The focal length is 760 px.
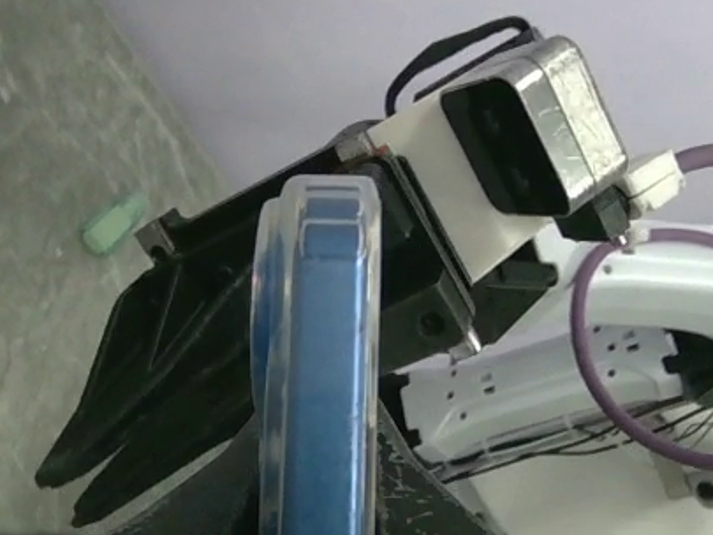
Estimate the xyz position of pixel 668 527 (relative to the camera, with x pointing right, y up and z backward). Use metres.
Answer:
(0.476, -0.397, -1.129)

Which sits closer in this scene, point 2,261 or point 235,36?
point 2,261

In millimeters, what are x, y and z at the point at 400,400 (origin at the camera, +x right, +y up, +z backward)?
(34, -102, -575)

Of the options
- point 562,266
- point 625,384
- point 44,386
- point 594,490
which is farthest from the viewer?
point 594,490

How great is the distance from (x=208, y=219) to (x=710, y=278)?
0.970 ft

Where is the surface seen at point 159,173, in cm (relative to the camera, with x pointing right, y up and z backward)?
(-17.7, 8.4, -69.3)

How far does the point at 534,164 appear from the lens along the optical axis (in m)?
0.205

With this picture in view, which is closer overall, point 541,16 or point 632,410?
point 632,410

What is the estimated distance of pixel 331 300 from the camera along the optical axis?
79 mm

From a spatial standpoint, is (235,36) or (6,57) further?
(235,36)

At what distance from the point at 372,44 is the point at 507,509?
745 millimetres

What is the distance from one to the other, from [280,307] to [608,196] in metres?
0.152

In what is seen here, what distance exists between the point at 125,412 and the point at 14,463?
0.279 meters

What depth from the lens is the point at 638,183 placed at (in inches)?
8.23

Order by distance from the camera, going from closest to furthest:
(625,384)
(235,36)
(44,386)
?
(44,386)
(625,384)
(235,36)

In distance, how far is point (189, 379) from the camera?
215mm

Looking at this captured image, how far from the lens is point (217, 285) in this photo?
0.235 metres

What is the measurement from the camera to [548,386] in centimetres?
53.5

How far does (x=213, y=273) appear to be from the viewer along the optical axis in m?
0.238

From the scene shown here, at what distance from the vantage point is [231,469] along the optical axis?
0.100 metres

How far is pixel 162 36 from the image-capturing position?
30.50 inches

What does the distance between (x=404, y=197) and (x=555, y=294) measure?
7.37 inches

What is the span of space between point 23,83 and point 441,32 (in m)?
0.371
